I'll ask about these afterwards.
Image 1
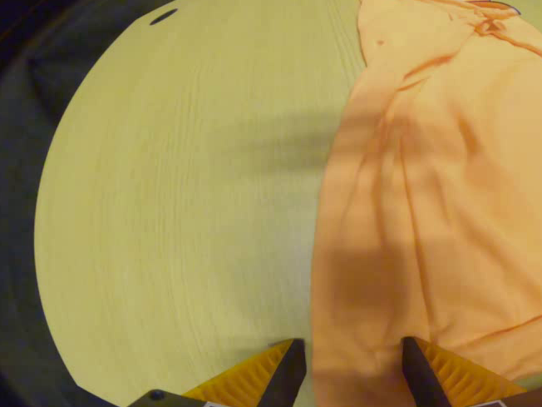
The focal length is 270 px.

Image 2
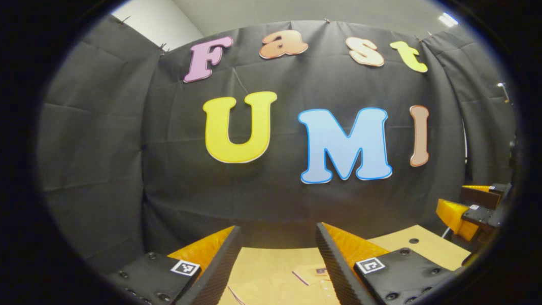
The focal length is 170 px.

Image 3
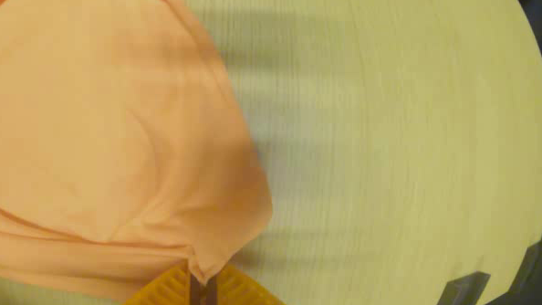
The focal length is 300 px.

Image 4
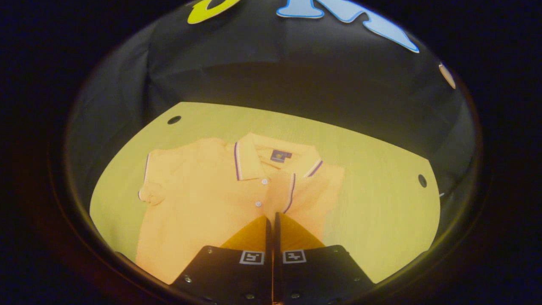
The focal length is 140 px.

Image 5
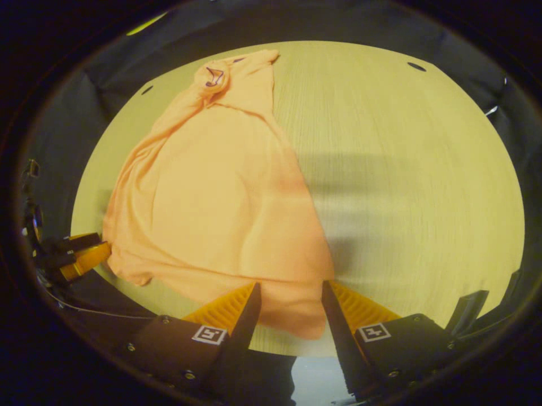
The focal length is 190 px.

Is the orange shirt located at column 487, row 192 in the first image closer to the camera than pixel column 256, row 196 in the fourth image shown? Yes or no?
yes

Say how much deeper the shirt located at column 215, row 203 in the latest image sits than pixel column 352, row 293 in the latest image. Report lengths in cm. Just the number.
6.3

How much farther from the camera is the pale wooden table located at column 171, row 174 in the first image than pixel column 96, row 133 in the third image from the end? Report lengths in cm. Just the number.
4.1

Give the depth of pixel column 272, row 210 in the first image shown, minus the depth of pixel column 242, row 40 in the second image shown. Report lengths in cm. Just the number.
-53.8

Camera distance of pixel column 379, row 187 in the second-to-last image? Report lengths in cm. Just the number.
20.2

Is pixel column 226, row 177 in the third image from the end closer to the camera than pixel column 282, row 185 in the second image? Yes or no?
yes

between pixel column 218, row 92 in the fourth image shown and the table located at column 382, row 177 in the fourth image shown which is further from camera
pixel column 218, row 92 in the fourth image shown

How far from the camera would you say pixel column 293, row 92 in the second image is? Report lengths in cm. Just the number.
64.8

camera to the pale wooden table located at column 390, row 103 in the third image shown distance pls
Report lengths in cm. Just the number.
17.5

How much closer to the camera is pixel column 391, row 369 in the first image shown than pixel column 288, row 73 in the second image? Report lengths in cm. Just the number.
54.7

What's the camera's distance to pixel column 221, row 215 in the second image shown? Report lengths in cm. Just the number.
65.8

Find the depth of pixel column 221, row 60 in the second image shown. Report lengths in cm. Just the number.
68.8

